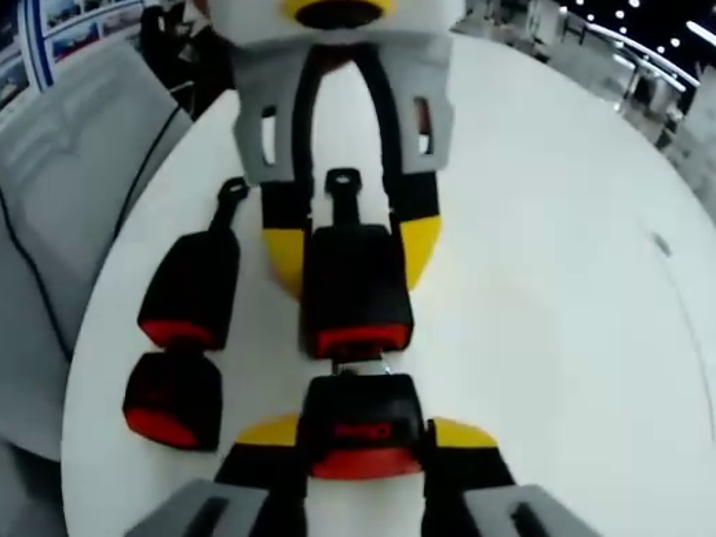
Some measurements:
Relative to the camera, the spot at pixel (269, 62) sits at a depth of 9.4cm.
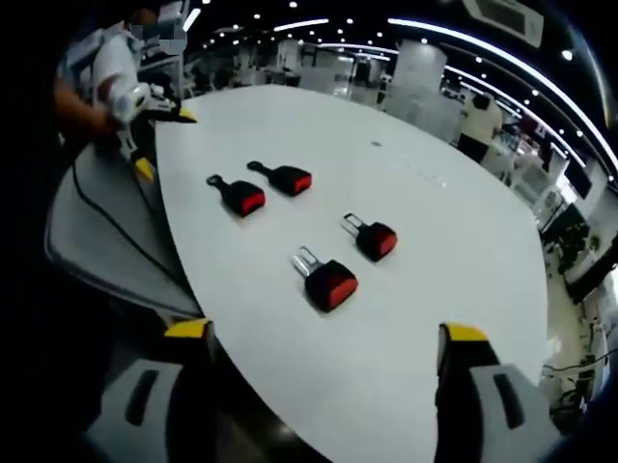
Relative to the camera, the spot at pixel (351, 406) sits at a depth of 15.5cm.
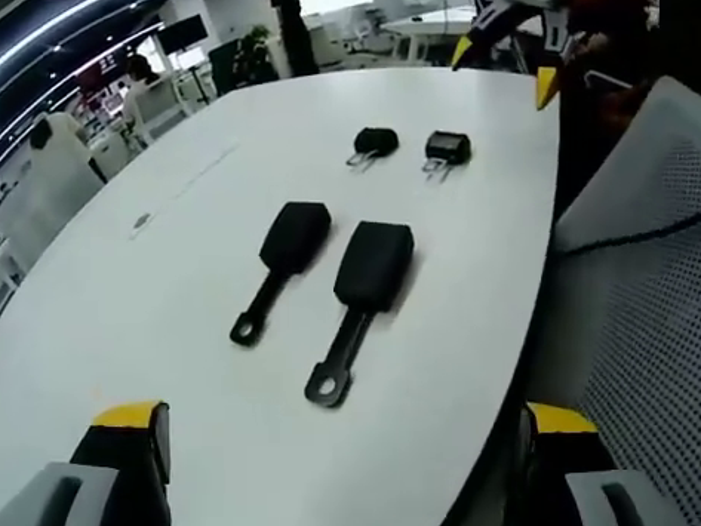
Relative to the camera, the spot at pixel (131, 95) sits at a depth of 201.4cm.
